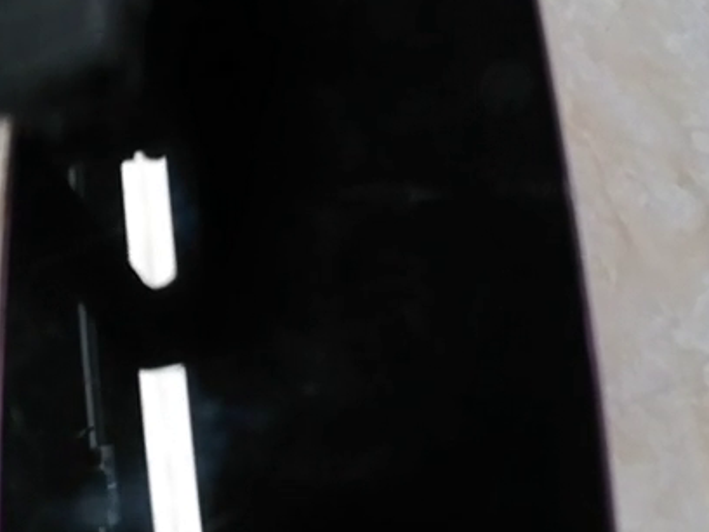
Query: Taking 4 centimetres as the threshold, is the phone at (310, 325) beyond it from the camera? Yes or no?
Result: Yes
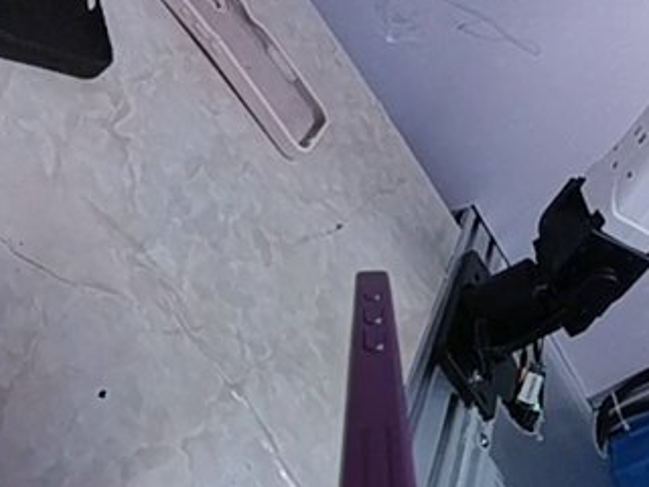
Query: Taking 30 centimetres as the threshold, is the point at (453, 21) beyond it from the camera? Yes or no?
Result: Yes
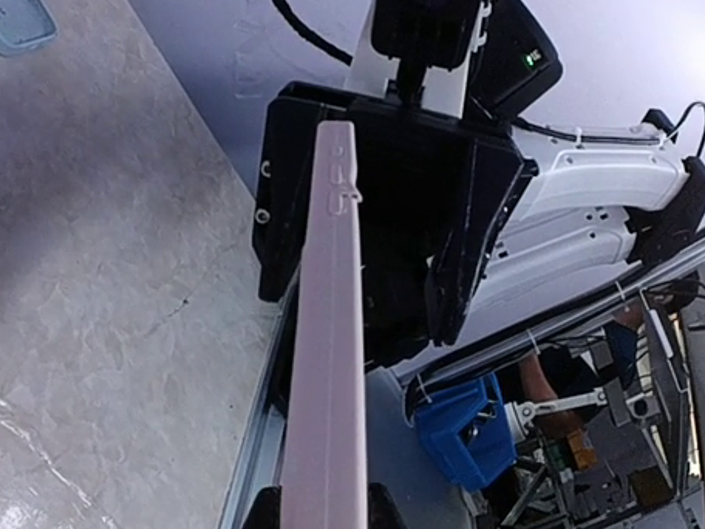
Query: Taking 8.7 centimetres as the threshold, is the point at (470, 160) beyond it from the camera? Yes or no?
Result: Yes
